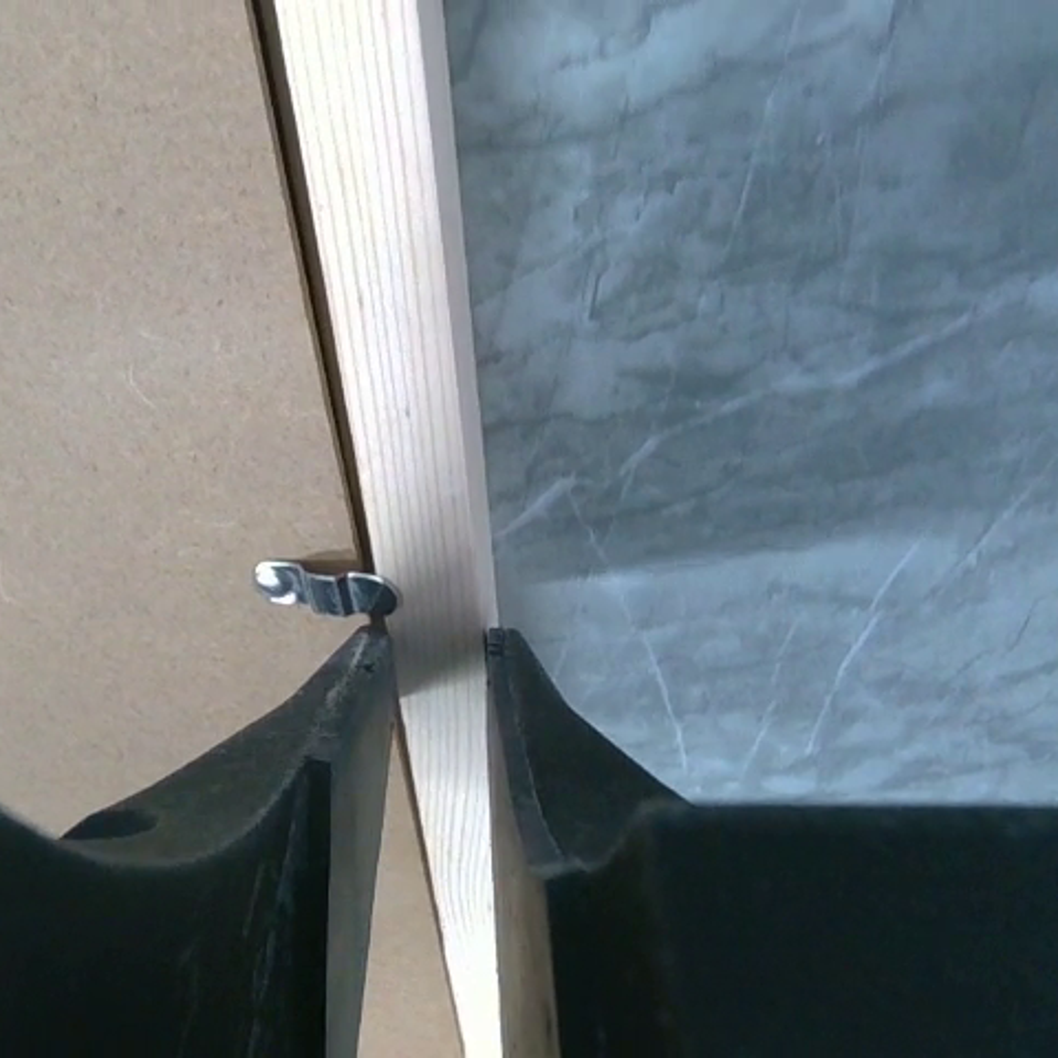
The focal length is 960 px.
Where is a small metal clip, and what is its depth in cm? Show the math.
Pixel: (355, 594)
Edges: (257, 581), (398, 601)
Apparent size = √((398 - 257)² + (601 - 581)²) = 142 px
Real size ≈ 2.6 cm
Distance = focal length × real size / apparent size = 960 × 2.6 / 142 = 17.6 cm
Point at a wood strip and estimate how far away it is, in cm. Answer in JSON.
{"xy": [362, 45], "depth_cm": 11.5}
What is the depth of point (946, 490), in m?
0.15
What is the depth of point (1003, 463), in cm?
14.3
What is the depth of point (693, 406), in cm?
14.2
